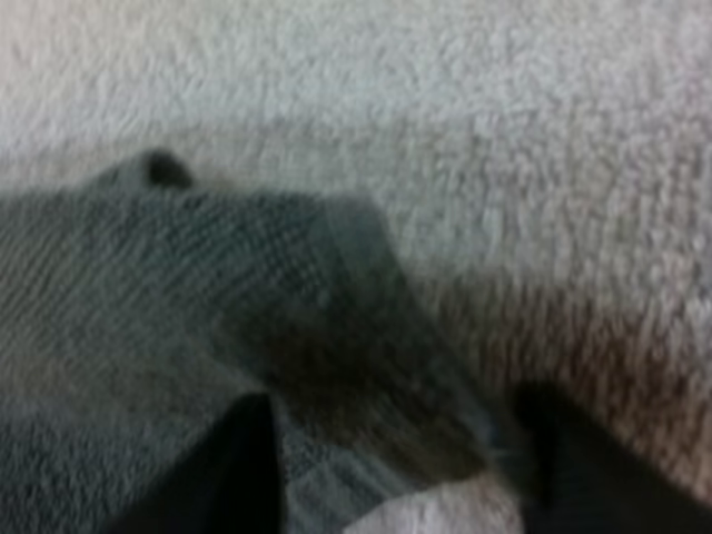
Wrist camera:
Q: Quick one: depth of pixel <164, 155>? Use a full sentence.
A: The distance from the camera to pixel <164, 155> comes out to 14.9 cm.
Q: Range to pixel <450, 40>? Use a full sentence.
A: In this image, the depth of pixel <450, 40> is roughly 11.7 cm.
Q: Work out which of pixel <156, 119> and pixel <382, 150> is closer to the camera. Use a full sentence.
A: Measured from the camera, the closer of pixel <156, 119> and pixel <382, 150> is pixel <382, 150>.
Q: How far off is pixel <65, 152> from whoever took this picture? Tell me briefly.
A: The camera sees pixel <65, 152> at a depth of 16.8 cm.
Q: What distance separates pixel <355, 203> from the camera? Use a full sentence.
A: Seen from the camera, pixel <355, 203> lies at a depth of 12.7 cm.
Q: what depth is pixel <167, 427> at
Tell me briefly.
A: The depth of pixel <167, 427> is 14.4 cm.
